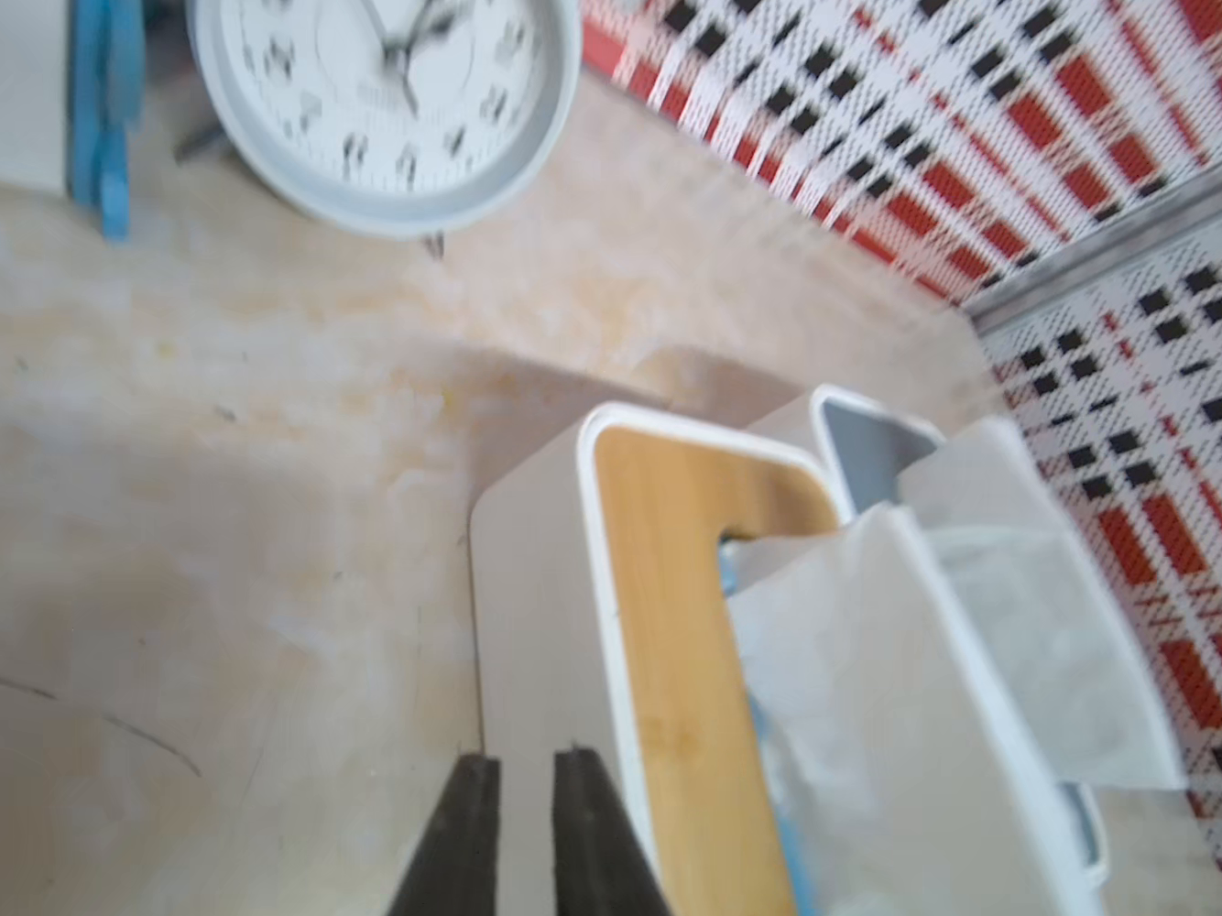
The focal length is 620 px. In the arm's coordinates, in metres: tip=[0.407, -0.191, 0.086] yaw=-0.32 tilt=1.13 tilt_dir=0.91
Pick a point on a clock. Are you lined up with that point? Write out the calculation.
Clock: pixel (380, 17)
Going straight down, the gripper lands at: (336, 811)
Gap right in the image ≈ -0.044 m, ignoring height (the point only appears right of the landing spot because of the viewpoint)
Gap up in the image ≈ 0.170 m
Image right, in the arm's axes = (cos(yaw), sin(yaw)) = (cos(-0.32), sin(-0.32)) = (0.949, -0.315)
Image up, in the arm's axes = (-sin(yaw), cos(yaw)) = (0.315, 0.949)
Move = gap right × image right + gap up × image up = -0.044 × (0.949, -0.315) + 0.170 × (0.315, 0.949) = (0.012, 0.175) m
New position = tip + move = (0.407, -0.191) + (0.012, 0.175) = (0.419, -0.016) m
Distance to move = √(0.012² + 0.175²) = 0.175 m
Lined up (within 0.02 m)? 0.175 ≥ 0.02, so no
